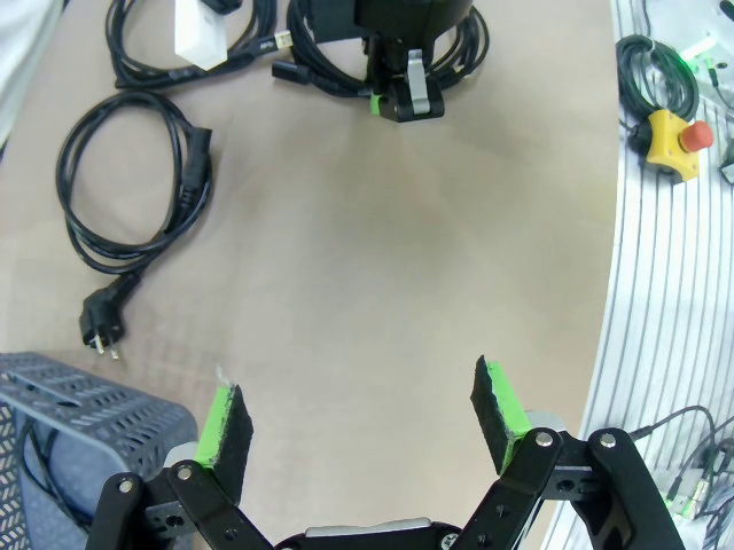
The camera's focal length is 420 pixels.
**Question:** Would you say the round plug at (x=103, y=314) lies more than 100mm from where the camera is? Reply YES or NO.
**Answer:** YES.

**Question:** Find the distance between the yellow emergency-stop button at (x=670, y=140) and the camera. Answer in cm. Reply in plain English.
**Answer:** From the viewpoint of this photo, the yellow emergency-stop button at (x=670, y=140) is 41.7cm away.

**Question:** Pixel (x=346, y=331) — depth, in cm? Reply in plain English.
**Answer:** Relative to the camera, pixel (x=346, y=331) sits at a depth of 30.3cm.

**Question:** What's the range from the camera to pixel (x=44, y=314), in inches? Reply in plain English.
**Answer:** The depth of pixel (x=44, y=314) is 11.5in.

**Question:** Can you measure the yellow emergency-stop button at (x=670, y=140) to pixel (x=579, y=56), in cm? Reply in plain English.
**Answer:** Taking depth into account, the yellow emergency-stop button at (x=670, y=140) and pixel (x=579, y=56) are 21.5cm apart.

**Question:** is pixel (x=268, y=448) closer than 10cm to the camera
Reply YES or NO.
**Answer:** NO.

